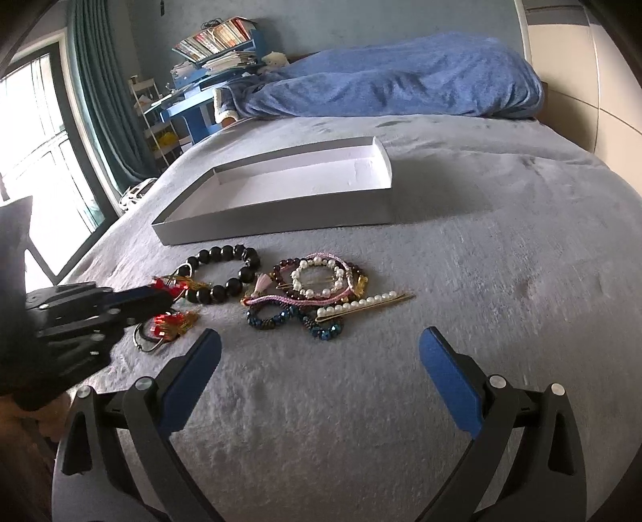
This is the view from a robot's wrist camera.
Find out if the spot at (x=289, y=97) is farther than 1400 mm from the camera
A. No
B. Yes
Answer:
A. No
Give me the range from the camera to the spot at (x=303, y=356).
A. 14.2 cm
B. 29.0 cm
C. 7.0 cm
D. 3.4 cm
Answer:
A. 14.2 cm
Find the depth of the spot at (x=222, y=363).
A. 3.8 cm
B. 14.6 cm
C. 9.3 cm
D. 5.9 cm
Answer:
B. 14.6 cm
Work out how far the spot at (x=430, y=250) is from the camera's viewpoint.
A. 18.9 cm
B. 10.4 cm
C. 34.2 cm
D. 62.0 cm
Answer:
A. 18.9 cm
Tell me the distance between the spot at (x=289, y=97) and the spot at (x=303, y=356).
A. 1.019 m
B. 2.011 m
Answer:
A. 1.019 m
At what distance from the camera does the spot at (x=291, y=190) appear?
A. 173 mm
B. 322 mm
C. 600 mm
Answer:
B. 322 mm
